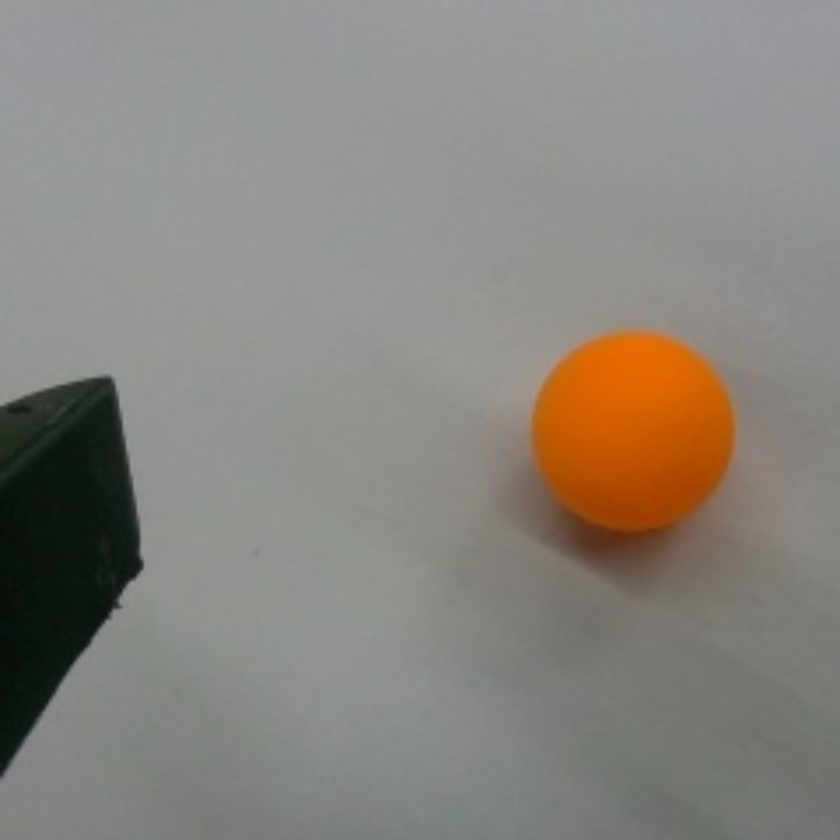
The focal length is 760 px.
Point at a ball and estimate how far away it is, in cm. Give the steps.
Location: (635, 432)
Endpoints: (635, 330), (635, 533)
Size in the image = 533 - 330 = 203 px
Physical size ≈ 4.0 cm
Depth = focal length × physical size / size in the image = 760 × 4.0 / 203 = 15.0 cm
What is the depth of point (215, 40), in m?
0.278
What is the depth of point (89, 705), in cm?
16.9
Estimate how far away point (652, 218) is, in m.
0.203
